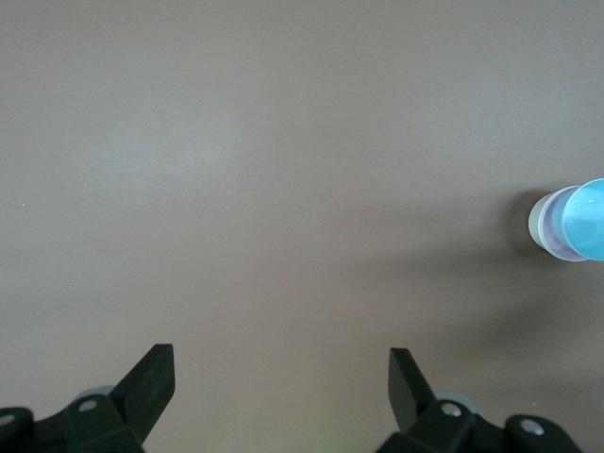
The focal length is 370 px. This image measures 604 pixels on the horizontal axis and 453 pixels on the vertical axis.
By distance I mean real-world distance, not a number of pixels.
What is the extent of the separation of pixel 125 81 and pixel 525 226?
699mm

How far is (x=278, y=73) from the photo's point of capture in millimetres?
580

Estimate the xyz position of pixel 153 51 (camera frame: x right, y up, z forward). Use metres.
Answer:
(-0.240, 0.284, 0.574)

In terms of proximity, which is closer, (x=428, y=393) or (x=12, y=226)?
(x=428, y=393)

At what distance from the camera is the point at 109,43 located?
22.55 inches

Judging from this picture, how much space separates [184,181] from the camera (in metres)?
0.602

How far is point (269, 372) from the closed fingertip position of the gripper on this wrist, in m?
0.522

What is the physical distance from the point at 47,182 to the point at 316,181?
1.464ft

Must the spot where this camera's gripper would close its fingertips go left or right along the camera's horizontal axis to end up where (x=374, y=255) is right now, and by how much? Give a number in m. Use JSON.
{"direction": "right", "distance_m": 0.127}

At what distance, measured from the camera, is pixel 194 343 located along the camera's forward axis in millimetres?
640

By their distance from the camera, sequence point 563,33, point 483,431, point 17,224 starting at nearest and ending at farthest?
point 483,431 → point 563,33 → point 17,224

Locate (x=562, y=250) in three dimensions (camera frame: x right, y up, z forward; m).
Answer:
(0.394, -0.031, 0.553)

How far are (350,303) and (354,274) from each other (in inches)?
2.05

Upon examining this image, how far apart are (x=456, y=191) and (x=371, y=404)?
1.324 feet

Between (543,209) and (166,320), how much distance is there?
0.648m

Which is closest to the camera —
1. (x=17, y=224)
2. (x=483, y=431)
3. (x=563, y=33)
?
(x=483, y=431)

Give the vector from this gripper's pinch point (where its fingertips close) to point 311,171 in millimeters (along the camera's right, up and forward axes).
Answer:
(22, 159, 437)

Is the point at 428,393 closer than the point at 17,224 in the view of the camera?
Yes

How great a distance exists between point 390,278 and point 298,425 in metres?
0.315

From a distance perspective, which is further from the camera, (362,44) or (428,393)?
(362,44)

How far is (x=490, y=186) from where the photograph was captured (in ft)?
1.985

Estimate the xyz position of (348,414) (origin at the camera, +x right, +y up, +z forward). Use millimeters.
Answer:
(79, -333, 657)

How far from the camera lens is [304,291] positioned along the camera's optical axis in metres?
0.628

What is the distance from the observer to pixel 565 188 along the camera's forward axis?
0.559m

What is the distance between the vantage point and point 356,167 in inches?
23.64

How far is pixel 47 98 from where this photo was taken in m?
0.583

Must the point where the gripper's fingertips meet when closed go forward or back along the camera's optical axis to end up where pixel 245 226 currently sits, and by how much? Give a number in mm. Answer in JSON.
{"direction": "forward", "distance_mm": 448}
